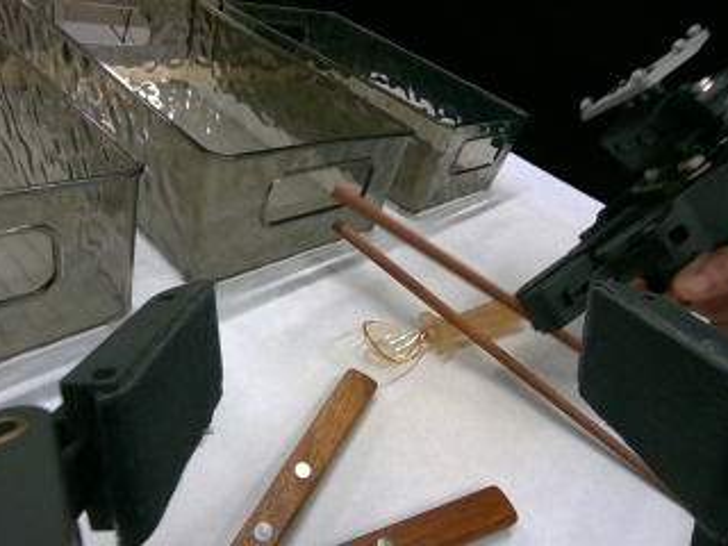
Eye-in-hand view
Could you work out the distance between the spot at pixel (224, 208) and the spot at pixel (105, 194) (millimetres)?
60
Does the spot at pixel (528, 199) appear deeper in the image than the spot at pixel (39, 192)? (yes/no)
yes
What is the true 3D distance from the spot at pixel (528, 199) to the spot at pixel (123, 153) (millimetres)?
404
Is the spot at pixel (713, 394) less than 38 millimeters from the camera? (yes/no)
no
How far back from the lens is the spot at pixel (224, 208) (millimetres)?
230
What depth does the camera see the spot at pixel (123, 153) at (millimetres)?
192
